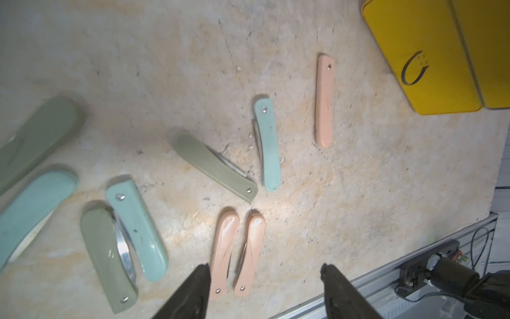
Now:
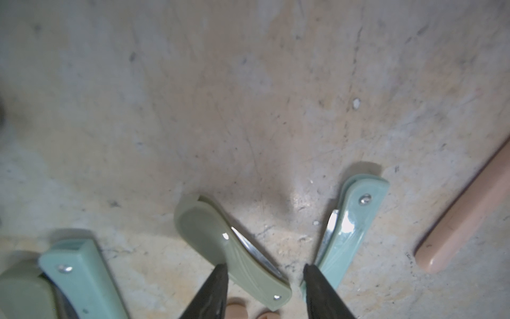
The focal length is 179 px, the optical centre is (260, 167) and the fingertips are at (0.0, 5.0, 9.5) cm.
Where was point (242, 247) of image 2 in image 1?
[215, 158]
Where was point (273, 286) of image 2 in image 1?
[244, 182]
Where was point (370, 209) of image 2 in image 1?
[269, 114]
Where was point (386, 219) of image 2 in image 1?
[287, 124]
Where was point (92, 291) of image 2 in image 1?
[137, 211]
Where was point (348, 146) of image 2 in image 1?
[245, 88]
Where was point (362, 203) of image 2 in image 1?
[264, 112]
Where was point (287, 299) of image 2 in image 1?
[256, 191]
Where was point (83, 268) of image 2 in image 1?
[131, 193]
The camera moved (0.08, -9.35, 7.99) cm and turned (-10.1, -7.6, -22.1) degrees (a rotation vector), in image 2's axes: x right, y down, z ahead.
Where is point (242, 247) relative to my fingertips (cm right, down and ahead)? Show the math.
In image 1: (215, 158)
Lens distortion: small
Without the rotation = (215, 158) rotated by (10.1, 7.6, 22.1) degrees = (251, 115)
Disparity in y = 115 - 247 = -132 px
Pixels from centre = 115 - 167 = -52 px
Depth = (focal length * move down - pixels from centre * move ahead) / disparity = (179 * (-9.35) - (-52) * 7.99) / (-132) = (-1673.65 - (-415.48)) / (-132) = -1258.17 / (-132) = 9.5 cm
Right of the camera: about -1.0 cm
Down from the camera: about 4.0 cm
Offset = (right, down, depth) - fingertips = (-1.0, 4.0, 9.5) - (0.0, 5.0, 9.5) = (-1.0, -1.0, 0.0) cm
Would the fingertips close on that exact spot? yes
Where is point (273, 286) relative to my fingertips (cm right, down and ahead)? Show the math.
In image 1: (244, 182)
Lens distortion: small
Without the rotation = (244, 182) rotated by (10.1, 7.6, 22.1) degrees = (269, 149)
Disparity in y = 149 - 286 = -137 px
Pixels from centre = 149 - 167 = -18 px
Depth = (focal length * move down - pixels from centre * move ahead) / disparity = (179 * (-9.35) - (-18) * 7.99) / (-137) = (-1673.65 - (-143.82)) / (-137) = -1529.83 / (-137) = 11.2 cm
Right of the camera: about 0.8 cm
Down from the camera: about 6.9 cm
Offset = (right, down, depth) - fingertips = (0.8, 6.9, 11.2) - (0.0, 5.0, 9.5) = (0.8, 1.9, 1.7) cm
Would the fingertips close on that exact spot? no
